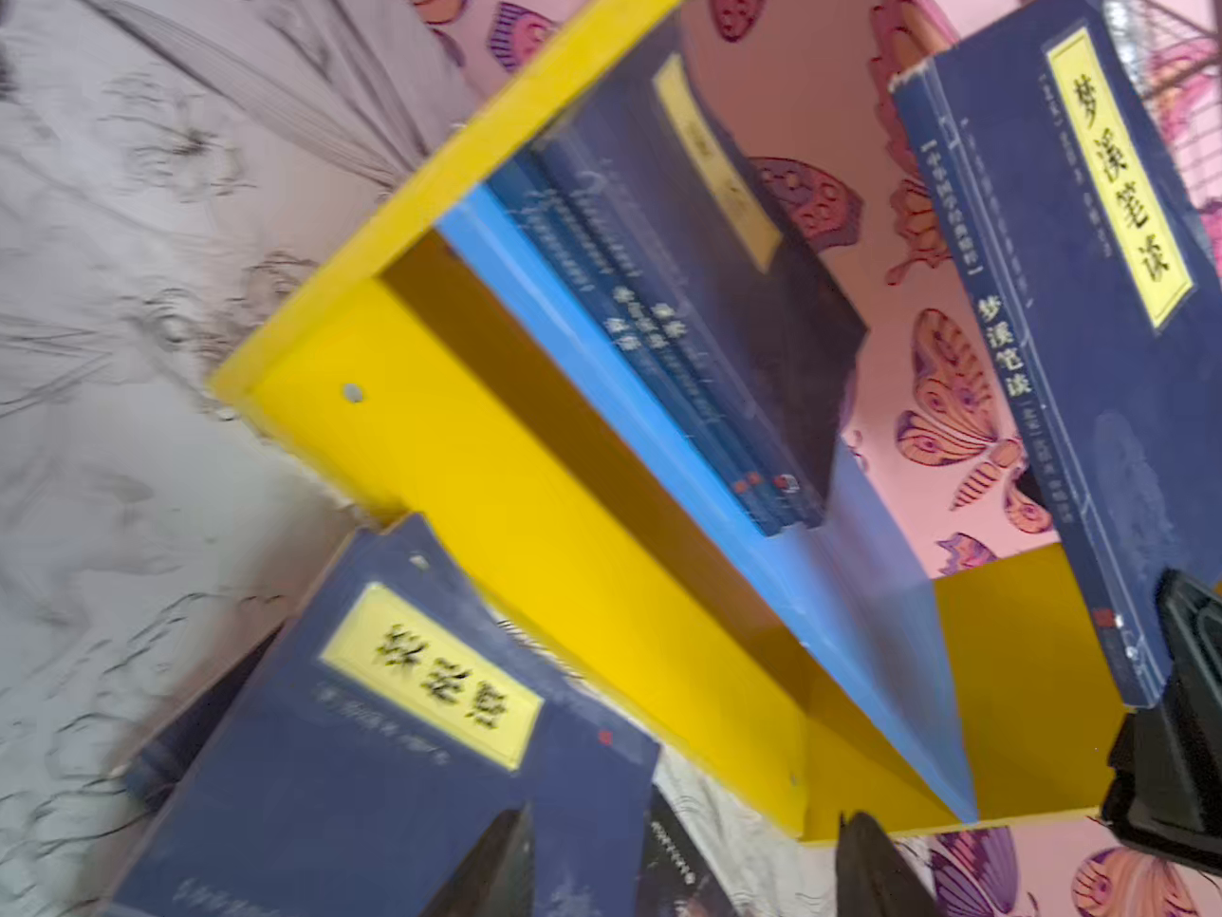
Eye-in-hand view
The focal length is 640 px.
Looking through the camera, the yellow label at pixel (393, 649) is about 245 millimeters away.
The real-world distance between the top navy book at pixel (779, 328) and the yellow label at pixel (393, 649) is approximately 206 millimeters.
The length of the yellow label at pixel (393, 649) is about 90 millimeters.
